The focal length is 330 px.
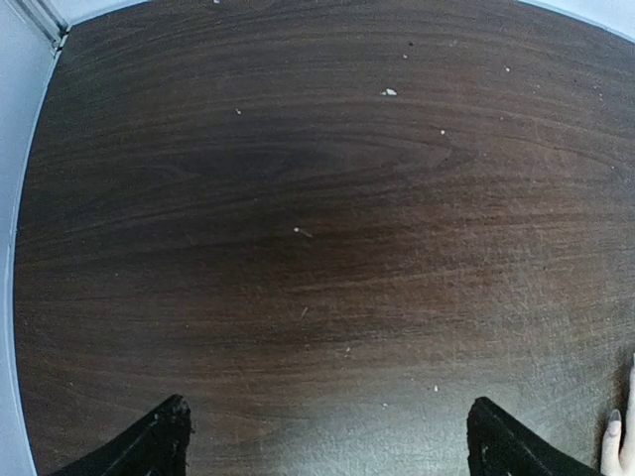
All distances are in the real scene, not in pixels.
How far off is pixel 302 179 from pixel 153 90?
0.552 ft

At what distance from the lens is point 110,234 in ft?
0.752

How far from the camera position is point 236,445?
0.206m

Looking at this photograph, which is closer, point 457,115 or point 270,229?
point 270,229

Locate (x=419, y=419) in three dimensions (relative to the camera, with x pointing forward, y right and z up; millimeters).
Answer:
(213, 67, -124)

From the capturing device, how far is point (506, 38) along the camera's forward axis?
281mm

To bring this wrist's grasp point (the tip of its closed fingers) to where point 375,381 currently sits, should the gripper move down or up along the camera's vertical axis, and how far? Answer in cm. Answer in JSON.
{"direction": "down", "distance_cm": 3.9}

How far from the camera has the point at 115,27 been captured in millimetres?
270

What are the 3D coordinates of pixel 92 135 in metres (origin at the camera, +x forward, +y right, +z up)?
(0.244, -0.215, 0.104)

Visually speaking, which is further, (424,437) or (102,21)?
(102,21)

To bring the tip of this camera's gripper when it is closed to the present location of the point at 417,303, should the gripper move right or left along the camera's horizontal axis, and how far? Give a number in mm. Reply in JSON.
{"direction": "right", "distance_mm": 63}

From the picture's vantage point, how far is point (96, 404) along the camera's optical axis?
0.671ft

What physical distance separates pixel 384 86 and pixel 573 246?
219 mm

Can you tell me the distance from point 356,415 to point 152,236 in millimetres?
198

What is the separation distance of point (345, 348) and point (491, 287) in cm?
11.9

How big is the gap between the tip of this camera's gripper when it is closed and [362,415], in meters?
0.138

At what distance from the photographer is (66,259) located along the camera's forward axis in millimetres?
224

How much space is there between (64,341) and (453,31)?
46.5cm

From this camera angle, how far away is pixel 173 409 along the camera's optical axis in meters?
0.086

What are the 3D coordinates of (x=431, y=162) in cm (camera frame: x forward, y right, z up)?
(24.8, 8.2, 6.7)

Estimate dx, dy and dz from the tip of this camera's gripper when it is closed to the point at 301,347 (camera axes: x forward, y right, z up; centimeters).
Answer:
(12.7, -1.8, -1.5)

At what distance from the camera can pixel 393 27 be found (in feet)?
0.900

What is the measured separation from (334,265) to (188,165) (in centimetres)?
13.8

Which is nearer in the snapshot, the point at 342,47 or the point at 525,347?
the point at 525,347

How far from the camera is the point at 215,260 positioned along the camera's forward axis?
0.229 meters
